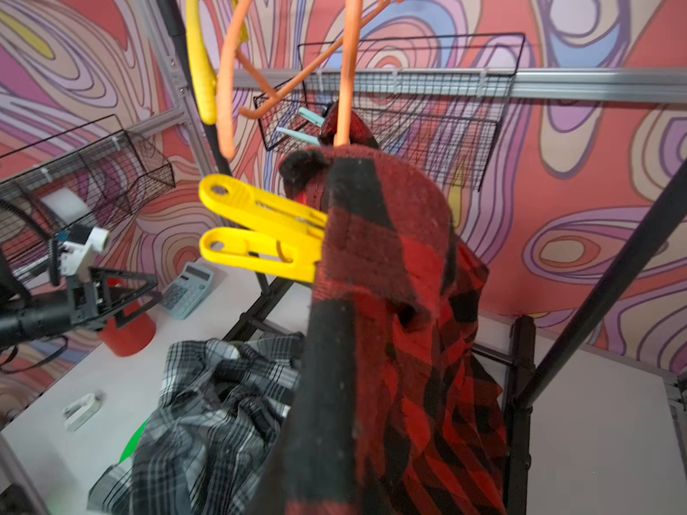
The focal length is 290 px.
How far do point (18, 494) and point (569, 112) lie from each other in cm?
108.2

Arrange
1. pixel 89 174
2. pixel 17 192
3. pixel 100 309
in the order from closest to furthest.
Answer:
pixel 100 309, pixel 17 192, pixel 89 174

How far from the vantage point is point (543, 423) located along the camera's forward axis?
1.725ft

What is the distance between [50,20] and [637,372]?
1.296 meters

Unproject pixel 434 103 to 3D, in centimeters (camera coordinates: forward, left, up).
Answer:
(53.2, -16.1, 25.9)

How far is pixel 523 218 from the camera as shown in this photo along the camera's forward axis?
57.7cm

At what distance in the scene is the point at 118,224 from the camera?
0.723 m

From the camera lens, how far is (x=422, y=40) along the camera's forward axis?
0.490 meters

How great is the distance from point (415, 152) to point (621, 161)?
0.310m

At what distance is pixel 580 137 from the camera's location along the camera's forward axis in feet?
1.547

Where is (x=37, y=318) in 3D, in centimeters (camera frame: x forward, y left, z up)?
(34.3, 39.7, -7.4)

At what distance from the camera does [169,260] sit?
878 mm

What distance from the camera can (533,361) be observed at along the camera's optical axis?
0.577 metres

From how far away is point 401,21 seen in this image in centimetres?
48.7

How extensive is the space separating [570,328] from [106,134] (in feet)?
3.156

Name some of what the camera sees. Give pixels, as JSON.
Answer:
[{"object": "yellow clothespin", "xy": [253, 206]}]

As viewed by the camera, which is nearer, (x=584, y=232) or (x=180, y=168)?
(x=584, y=232)

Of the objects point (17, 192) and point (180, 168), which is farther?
point (180, 168)
